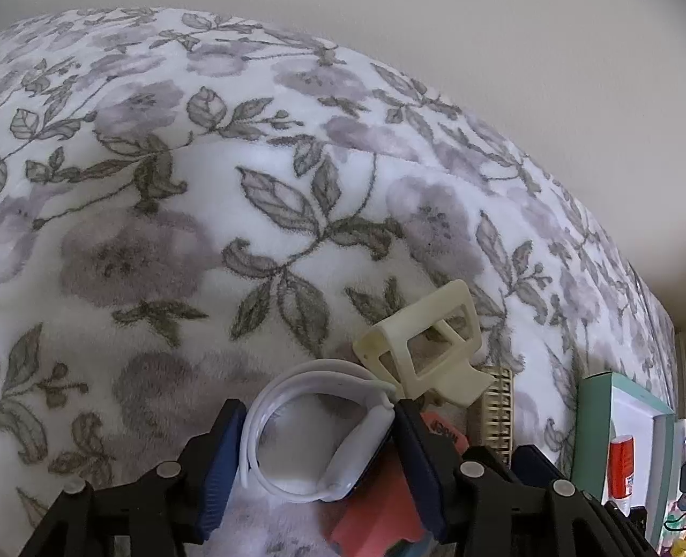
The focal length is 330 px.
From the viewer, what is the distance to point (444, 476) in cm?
7.1

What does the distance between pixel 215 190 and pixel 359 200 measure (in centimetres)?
7.8

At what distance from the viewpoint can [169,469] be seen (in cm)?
6.7

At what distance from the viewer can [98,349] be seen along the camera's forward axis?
4.10 inches

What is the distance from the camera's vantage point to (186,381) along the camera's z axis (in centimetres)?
11.3

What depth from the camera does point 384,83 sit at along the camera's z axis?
0.258 m

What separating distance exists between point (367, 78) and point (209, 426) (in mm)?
283

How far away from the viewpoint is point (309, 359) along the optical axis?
0.134m

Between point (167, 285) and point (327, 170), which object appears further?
point (327, 170)

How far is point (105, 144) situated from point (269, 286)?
0.446 ft

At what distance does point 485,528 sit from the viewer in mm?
50

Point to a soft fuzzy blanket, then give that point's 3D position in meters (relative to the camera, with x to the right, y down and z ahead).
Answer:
[157, 234], at (-0.084, -0.023, 0.134)

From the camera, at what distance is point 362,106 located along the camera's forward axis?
22.8 cm

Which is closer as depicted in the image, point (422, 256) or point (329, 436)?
point (329, 436)

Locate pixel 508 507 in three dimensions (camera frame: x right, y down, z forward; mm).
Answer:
(41, 51, 56)

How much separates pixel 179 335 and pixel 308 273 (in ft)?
0.208

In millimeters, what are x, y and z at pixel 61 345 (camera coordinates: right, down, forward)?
(-116, 24, 98)
